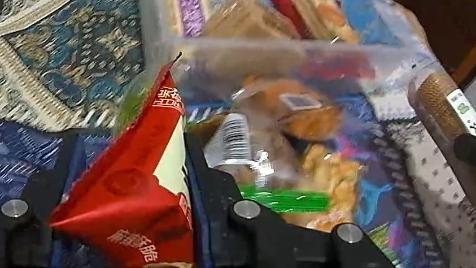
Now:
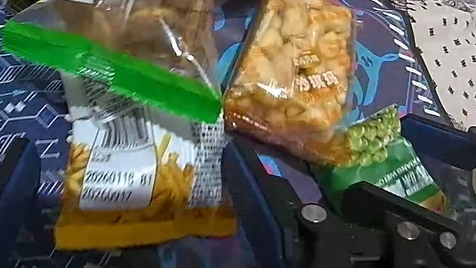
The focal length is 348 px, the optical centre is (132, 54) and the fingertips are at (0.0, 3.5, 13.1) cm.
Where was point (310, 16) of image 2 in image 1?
[331, 172]
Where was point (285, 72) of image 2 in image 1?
[314, 213]
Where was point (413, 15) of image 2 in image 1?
[409, 150]
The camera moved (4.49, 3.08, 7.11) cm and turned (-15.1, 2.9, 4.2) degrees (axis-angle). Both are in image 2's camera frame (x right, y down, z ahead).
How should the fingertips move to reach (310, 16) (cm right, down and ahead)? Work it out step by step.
Match in image 1: (331, 172)
Lens distortion: too large to triangulate
Depth by eye: about 13.7 cm
Right of the camera: about 7.8 cm
Down from the camera: about -1.7 cm
From the fingertips = (right, down, depth) - fingertips = (7.8, -1.7, 13.7) - (0.0, 3.5, 13.1) = (7.8, -5.2, 0.6) cm
Would closing now pinch that exact spot? no
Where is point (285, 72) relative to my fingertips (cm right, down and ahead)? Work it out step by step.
Match in image 1: (314, 213)
Lens distortion: too large to triangulate
Depth by eye: about 12.0 cm
Right of the camera: about 5.6 cm
Down from the camera: about 0.7 cm
From the fingertips = (right, down, depth) - fingertips = (5.6, 0.7, 12.0) - (0.0, 3.5, 13.1) = (5.6, -2.8, -1.1) cm
Would closing now pinch that exact spot? no
